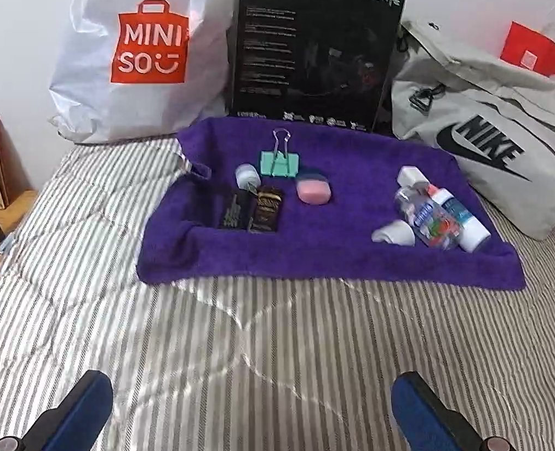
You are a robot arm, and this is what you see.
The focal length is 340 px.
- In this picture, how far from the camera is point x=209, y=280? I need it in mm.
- Its depth is about 267 millimetres.
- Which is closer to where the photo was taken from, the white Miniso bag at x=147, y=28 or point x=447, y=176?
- The white Miniso bag at x=147, y=28 is the nearer one.
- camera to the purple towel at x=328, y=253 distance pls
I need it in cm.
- Estimated at 26.6 centimetres.
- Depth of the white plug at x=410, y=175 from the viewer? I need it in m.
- The white plug at x=410, y=175 sits about 0.378 metres away.
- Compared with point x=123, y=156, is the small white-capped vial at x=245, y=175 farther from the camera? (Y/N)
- N.
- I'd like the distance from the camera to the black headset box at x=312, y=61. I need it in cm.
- Approximately 41.1 centimetres.
